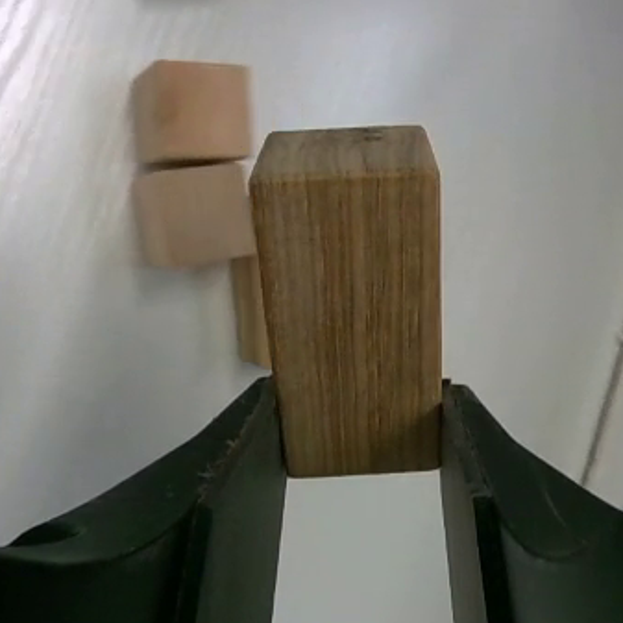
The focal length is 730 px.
The real width of the block at (342, 198) is roughly 2.9 cm.
The real-world length of the block at (342, 198) comes to approximately 6.4 cm.
